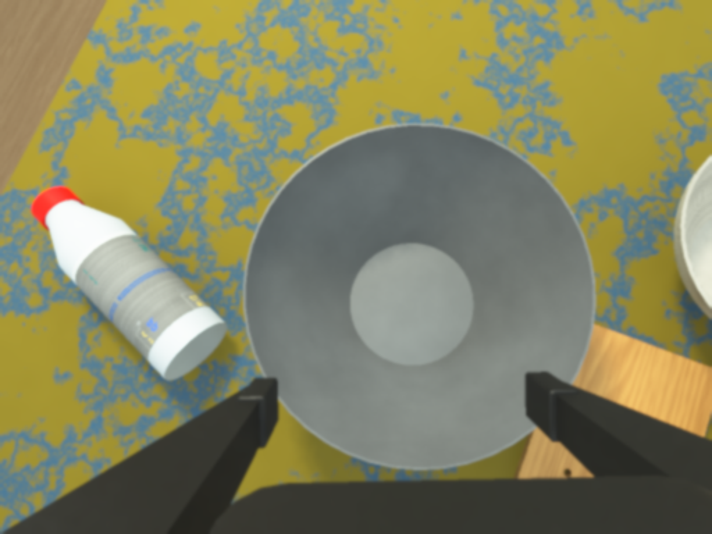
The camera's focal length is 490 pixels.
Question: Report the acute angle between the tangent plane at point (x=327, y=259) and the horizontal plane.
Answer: 54°

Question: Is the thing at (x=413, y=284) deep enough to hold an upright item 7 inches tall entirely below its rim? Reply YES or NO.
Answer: NO

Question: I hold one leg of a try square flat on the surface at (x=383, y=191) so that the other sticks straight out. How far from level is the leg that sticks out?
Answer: 34°

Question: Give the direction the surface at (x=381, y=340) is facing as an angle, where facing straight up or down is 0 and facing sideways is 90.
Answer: 0°

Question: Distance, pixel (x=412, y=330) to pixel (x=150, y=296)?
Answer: 7 inches

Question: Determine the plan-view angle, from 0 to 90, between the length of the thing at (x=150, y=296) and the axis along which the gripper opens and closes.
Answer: 44°

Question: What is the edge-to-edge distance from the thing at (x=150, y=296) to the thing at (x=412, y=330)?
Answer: 2 inches

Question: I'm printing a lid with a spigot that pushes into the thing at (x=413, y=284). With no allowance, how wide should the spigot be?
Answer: 7 inches

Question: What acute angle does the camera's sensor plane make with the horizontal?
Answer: 13°

